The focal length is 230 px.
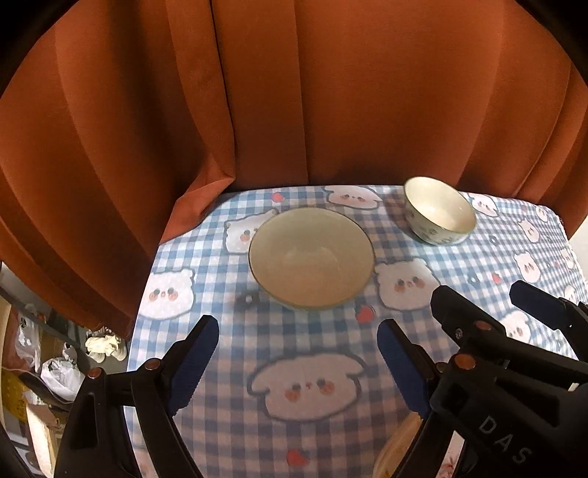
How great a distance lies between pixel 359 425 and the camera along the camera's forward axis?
0.177 m

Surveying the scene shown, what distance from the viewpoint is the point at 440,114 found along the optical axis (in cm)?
26.4

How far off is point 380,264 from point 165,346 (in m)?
0.297

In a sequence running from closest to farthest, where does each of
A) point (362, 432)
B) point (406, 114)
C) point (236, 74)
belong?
point (362, 432)
point (236, 74)
point (406, 114)

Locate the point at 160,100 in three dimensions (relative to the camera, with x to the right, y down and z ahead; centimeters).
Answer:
(-20.9, -24.1, 23.8)

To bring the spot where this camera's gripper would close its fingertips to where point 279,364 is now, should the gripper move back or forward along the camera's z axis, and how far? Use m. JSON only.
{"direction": "forward", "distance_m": 0.090}

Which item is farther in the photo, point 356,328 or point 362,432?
point 356,328

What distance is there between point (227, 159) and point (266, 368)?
0.273m

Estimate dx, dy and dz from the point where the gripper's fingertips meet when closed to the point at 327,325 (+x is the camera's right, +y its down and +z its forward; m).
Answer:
(0.036, 0.043, 0.116)

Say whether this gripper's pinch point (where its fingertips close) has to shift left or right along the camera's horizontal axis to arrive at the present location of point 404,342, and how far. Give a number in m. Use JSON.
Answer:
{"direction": "right", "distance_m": 0.046}

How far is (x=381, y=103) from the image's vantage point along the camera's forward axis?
10.34 inches

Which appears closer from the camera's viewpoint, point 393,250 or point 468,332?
point 468,332

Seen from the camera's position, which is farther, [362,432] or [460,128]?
[460,128]

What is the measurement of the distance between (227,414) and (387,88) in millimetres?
457

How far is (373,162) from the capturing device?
363mm

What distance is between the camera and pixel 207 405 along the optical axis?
0.189 m

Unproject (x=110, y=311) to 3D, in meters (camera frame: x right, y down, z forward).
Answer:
(-0.616, 0.179, 0.545)

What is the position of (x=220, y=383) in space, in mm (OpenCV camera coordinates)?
(-82, 135, 206)

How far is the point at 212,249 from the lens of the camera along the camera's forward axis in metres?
0.312

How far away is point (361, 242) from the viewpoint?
0.235 meters

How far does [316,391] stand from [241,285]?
6.09 inches

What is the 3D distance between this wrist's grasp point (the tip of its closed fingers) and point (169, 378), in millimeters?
81

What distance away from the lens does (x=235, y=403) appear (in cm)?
19.4

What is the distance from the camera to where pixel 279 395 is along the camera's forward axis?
7.91 inches

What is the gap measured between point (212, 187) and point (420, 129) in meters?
0.352

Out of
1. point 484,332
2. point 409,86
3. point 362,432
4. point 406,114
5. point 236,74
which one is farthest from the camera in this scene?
point 406,114

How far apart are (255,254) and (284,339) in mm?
98
